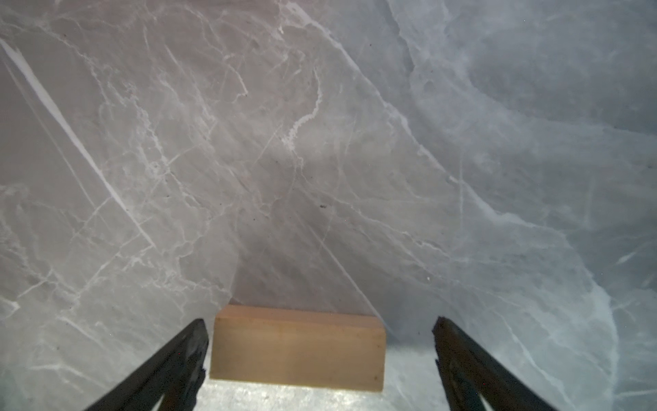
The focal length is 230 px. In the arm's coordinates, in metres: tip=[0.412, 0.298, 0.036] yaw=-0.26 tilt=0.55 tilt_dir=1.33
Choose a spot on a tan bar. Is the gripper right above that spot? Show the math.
Tan bar: pixel (272, 346)
Spot straight below the gripper: (318, 324)
Error right in the picture ≈ -0.020 m
Error up in the picture ≈ -0.010 m
Picture right, in the arm's axes = (cos(yaw), sin(yaw)) = (cos(-0.26), sin(-0.26)) = (0.966, -0.257)
Picture up, in the arm's axes = (-sin(yaw), cos(yaw)) = (0.257, 0.966)
Move = error right × picture right + error up × picture up = -0.020 × (0.966, -0.257) + (-0.010) × (0.257, 0.966) = (-0.022, -0.005) m
Goal = tip + move = (0.412, 0.298) + (-0.022, -0.005) = (0.390, 0.293) m
Length of the move = √((-0.022)² + (-0.005)²) = 0.023 m
Lined up (within 0.02 m)? 0.023 ≥ 0.02, so no
